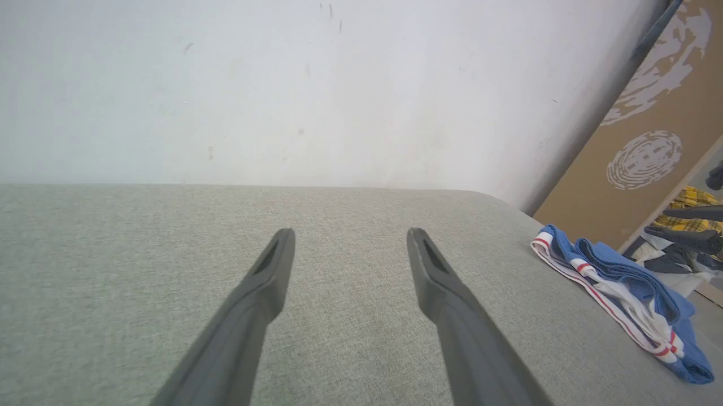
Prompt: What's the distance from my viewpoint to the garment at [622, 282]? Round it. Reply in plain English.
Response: Relative to the camera, the garment at [622, 282] sits at a depth of 32 cm.

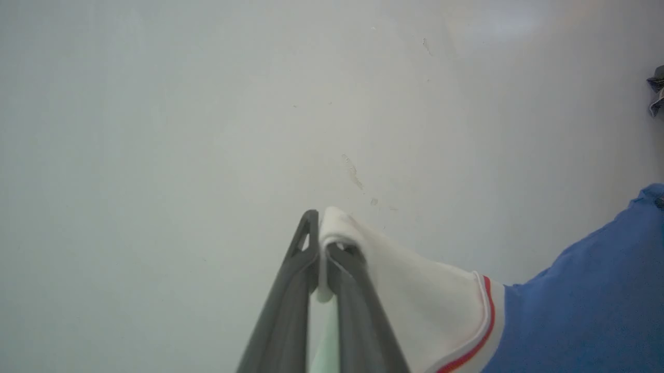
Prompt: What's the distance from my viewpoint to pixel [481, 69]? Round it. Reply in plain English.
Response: Relative to the camera, pixel [481, 69] sits at a depth of 63 cm.

